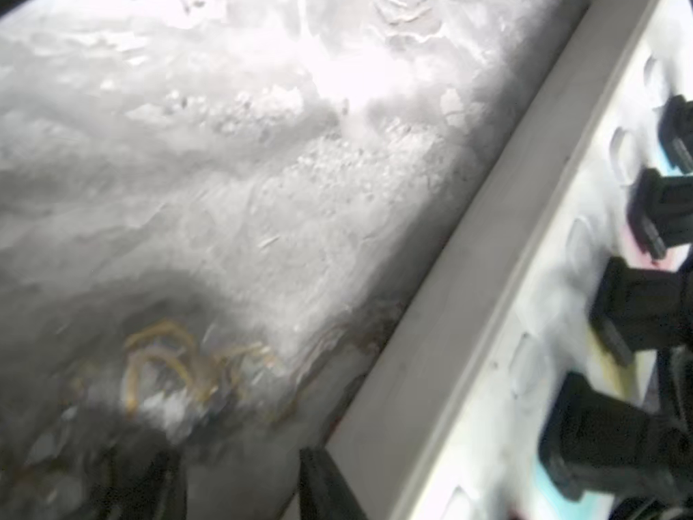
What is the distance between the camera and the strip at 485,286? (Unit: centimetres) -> 13.4
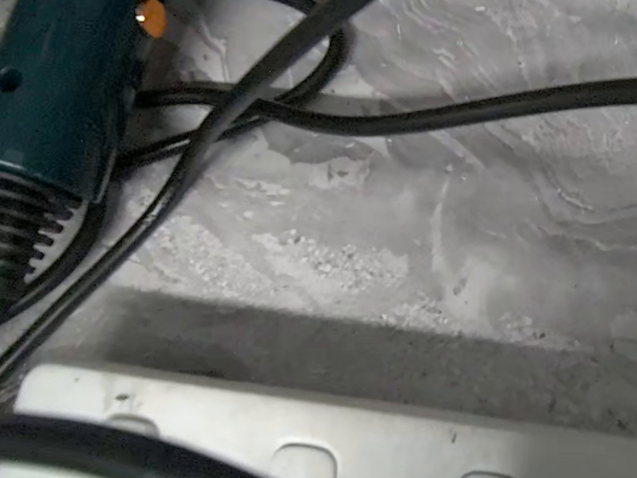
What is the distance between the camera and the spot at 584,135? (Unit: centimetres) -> 16.8
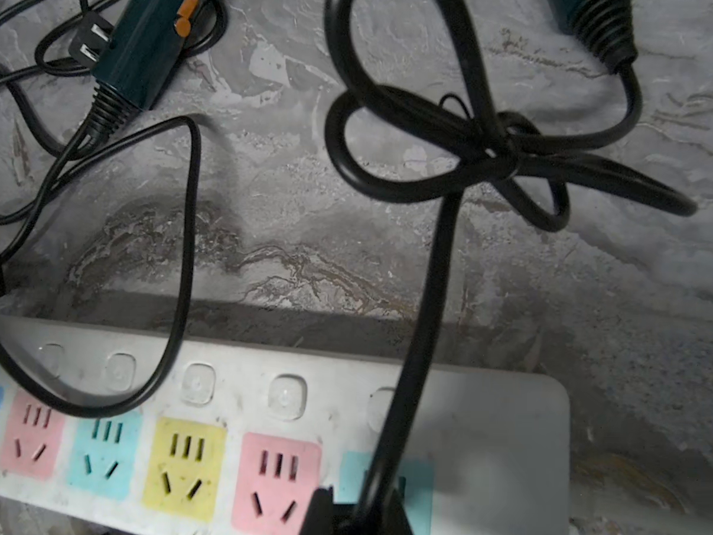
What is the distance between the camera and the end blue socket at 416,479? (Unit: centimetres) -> 14.0
